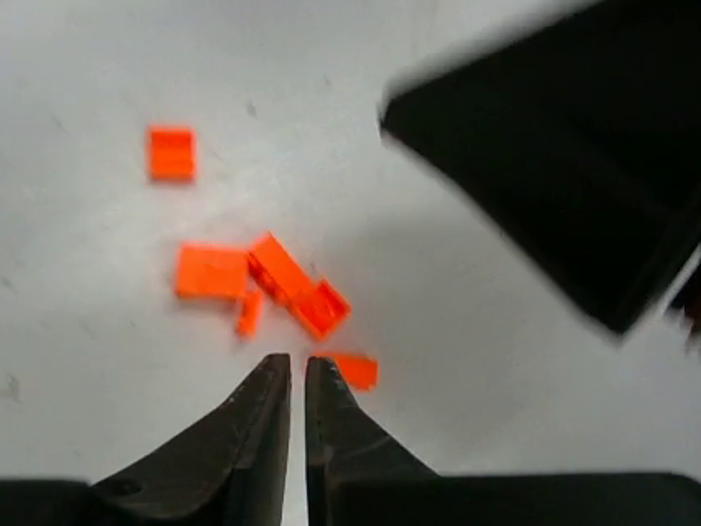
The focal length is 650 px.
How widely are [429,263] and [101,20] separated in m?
0.15

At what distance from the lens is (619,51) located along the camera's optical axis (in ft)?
0.40

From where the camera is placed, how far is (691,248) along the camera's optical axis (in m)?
0.12

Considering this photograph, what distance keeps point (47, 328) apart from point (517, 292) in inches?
7.12

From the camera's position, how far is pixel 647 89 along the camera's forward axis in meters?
0.12

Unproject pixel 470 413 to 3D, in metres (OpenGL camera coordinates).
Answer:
(0.047, -0.059, -0.253)

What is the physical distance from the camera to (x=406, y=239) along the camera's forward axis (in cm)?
25.9

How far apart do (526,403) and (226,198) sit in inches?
5.68

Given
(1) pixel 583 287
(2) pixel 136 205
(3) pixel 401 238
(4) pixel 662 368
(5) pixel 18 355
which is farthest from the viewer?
(4) pixel 662 368

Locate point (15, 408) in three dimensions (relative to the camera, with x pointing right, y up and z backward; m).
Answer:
(-0.109, -0.047, -0.204)

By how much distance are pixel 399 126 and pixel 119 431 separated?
0.447ft

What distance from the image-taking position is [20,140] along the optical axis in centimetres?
22.1

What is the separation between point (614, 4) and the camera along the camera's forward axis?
0.405ft

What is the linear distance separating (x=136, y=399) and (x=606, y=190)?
163 millimetres

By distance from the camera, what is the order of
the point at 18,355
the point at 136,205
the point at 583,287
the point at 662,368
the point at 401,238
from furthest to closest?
the point at 662,368
the point at 401,238
the point at 136,205
the point at 18,355
the point at 583,287

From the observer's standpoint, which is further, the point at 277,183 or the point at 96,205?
the point at 277,183

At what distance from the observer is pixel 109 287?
0.22 metres

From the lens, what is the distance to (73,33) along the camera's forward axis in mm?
234

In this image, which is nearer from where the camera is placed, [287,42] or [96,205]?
[96,205]

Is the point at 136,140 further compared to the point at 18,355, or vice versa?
the point at 136,140

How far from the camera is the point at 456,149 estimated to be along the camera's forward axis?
15.4cm

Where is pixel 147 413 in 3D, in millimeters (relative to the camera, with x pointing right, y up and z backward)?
(-69, -51, -216)

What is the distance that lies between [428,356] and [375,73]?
117 mm
